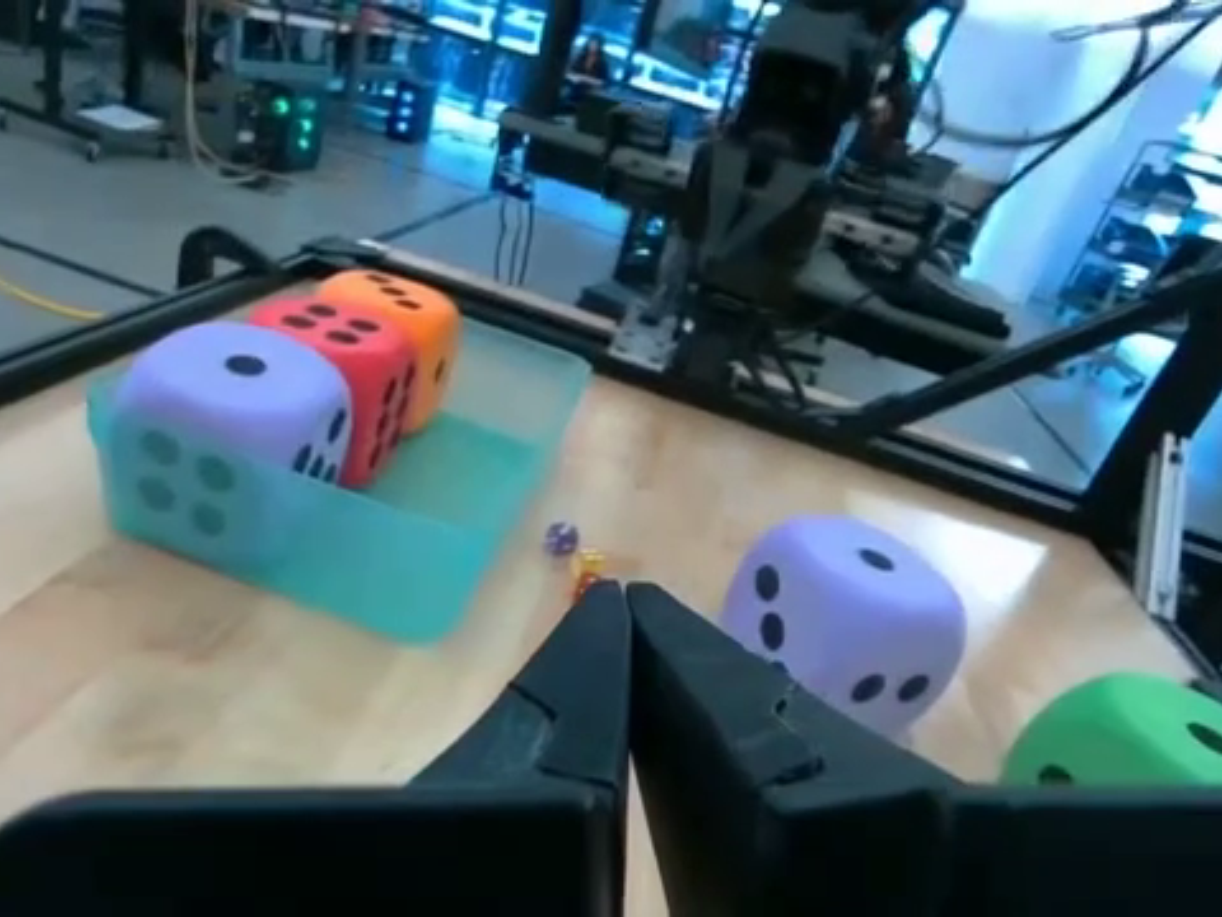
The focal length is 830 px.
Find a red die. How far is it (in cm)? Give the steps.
Location: (367, 347)
Edges: (310, 298), (394, 446)
Span in pixels = √((394 - 310)² + (446 - 298)²) = 170 px
Actual span ≈ 9.1 cm
Depth = focal length · actual span / span in pixels = 830 · 9.1 / 170 = 44.4 cm
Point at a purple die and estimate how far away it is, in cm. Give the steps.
Location: (841, 610)
Edges: (752, 547), (949, 679)
Span in pixels = √((949 - 752)² + (679 - 547)²) = 237 px
Actual span ≈ 10.0 cm
Depth = focal length · actual span / span in pixels = 830 · 10.0 / 237 = 35.0 cm
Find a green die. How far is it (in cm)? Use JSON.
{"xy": [1131, 729], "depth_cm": 30.3}
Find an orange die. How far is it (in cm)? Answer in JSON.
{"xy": [395, 296], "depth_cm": 48.7}
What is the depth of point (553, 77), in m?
1.13
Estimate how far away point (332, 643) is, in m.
0.34
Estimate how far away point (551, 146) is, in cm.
111.0
